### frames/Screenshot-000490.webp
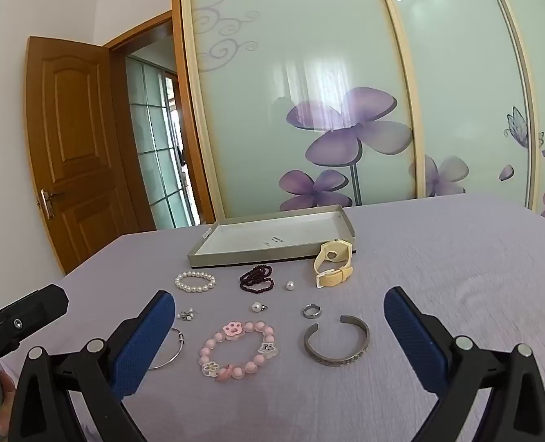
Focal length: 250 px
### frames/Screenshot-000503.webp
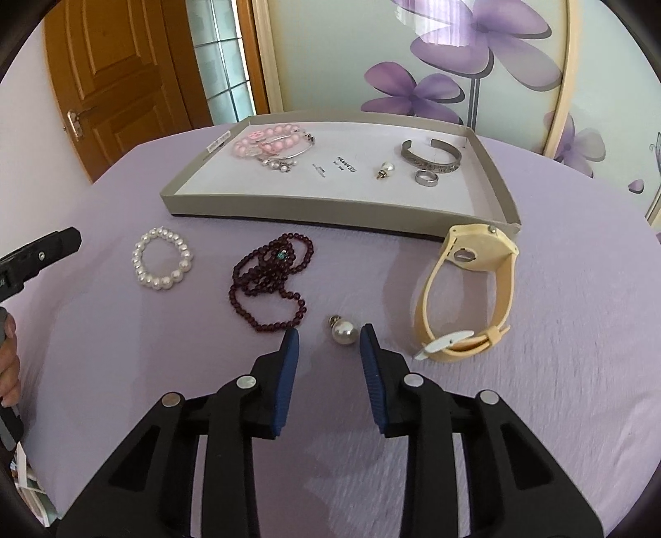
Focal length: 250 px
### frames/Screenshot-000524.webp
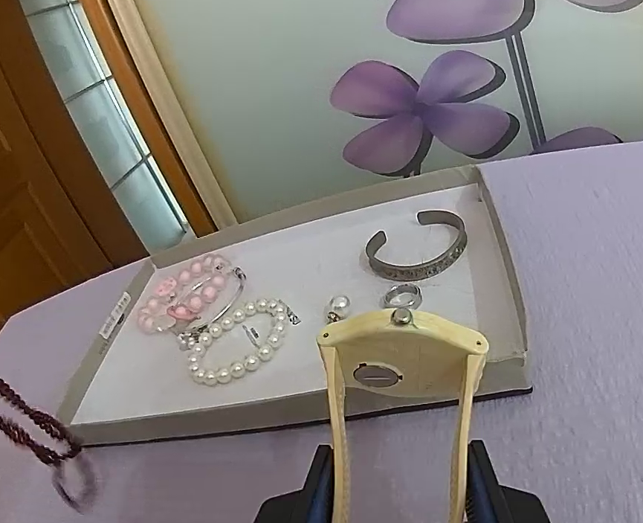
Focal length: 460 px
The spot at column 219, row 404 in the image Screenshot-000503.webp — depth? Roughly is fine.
Roughly 6 cm.
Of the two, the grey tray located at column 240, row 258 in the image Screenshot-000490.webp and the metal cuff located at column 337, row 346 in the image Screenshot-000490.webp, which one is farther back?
The grey tray is the more distant one.
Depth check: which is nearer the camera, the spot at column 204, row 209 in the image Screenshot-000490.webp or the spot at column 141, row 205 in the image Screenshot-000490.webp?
The nearer one is the spot at column 204, row 209 in the image Screenshot-000490.webp.
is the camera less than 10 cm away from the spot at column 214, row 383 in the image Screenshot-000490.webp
no
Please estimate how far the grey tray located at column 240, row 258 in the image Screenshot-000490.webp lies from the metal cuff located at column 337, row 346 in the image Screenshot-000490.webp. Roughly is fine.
approx 24 cm
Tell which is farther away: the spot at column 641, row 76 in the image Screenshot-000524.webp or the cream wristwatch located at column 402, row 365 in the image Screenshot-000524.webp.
The farther one is the spot at column 641, row 76 in the image Screenshot-000524.webp.
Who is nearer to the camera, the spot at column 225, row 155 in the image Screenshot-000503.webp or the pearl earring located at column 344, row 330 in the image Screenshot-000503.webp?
It's the pearl earring located at column 344, row 330 in the image Screenshot-000503.webp.
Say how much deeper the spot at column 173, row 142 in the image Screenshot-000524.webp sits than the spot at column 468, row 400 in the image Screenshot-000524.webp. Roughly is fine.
Approximately 65 cm.
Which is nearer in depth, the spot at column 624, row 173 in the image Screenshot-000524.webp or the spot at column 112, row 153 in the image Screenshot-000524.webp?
That would be the spot at column 624, row 173 in the image Screenshot-000524.webp.
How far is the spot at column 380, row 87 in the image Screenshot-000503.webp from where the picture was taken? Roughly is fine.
Approximately 54 cm.
